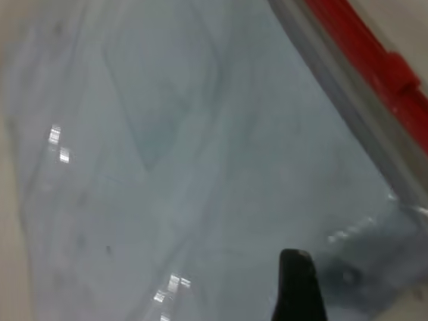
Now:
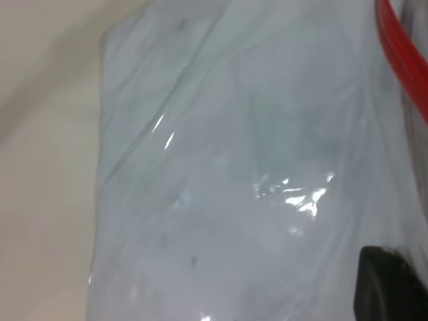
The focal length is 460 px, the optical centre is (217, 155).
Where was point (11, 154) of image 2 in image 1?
out of view
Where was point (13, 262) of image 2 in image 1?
out of view
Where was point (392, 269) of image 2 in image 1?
on the gripper
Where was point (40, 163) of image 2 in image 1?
out of view
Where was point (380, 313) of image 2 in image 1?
on the gripper
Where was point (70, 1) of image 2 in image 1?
out of view
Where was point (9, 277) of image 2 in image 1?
out of view
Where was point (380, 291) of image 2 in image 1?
on the gripper
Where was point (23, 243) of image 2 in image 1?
out of view
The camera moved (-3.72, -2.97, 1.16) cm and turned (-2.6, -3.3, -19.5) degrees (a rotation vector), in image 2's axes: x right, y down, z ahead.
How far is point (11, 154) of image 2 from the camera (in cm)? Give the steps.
In image 1: out of view, so can't triangulate
Depth by eye: about 38.1 cm
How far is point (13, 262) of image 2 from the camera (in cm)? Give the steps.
In image 1: out of view, so can't triangulate
Depth by eye: about 31.3 cm
